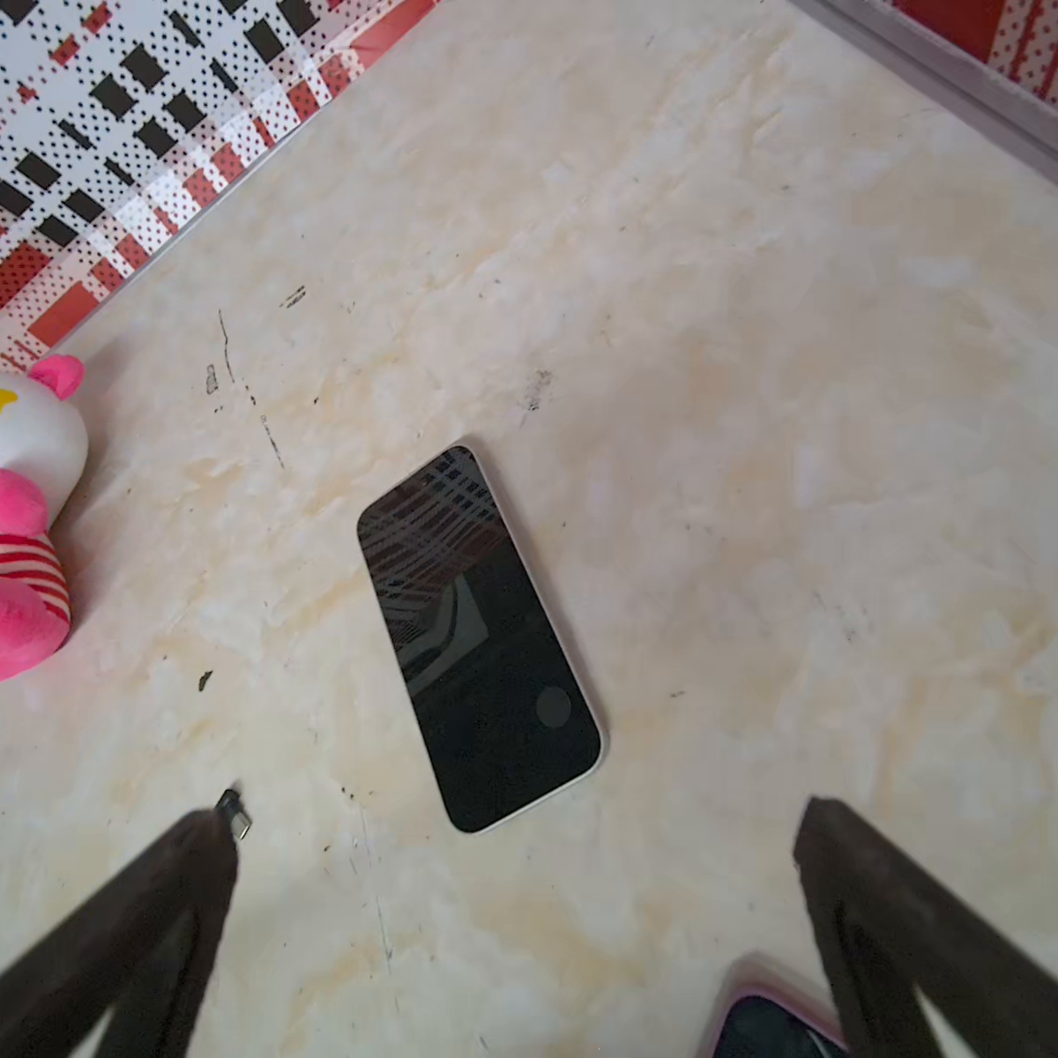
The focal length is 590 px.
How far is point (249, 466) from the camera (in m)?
0.357
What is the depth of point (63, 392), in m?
0.386
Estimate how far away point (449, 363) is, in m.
0.318
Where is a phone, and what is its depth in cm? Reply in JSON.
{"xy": [511, 733], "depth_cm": 23.7}
